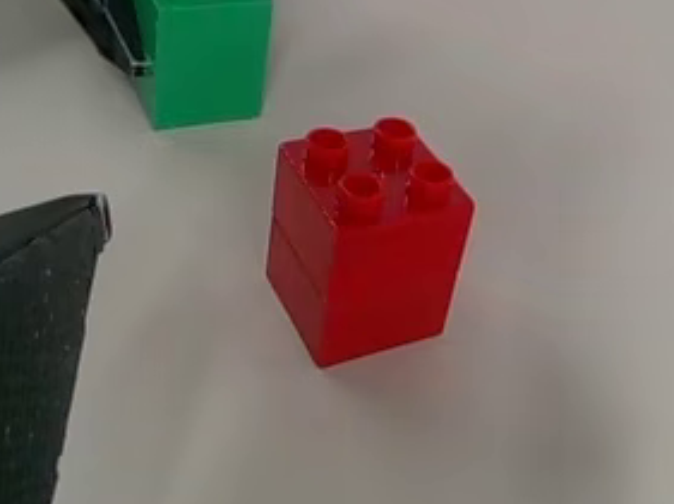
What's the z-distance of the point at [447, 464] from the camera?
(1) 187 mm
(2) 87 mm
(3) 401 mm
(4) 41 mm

(1)

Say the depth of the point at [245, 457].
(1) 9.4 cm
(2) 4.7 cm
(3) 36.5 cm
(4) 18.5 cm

(4)

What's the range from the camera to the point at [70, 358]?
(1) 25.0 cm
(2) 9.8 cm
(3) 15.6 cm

(2)

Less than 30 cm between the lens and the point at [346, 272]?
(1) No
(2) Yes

(2)

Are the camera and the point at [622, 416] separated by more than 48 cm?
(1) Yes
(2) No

(2)

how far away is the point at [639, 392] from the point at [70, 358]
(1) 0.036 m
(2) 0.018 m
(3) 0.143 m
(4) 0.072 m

(3)

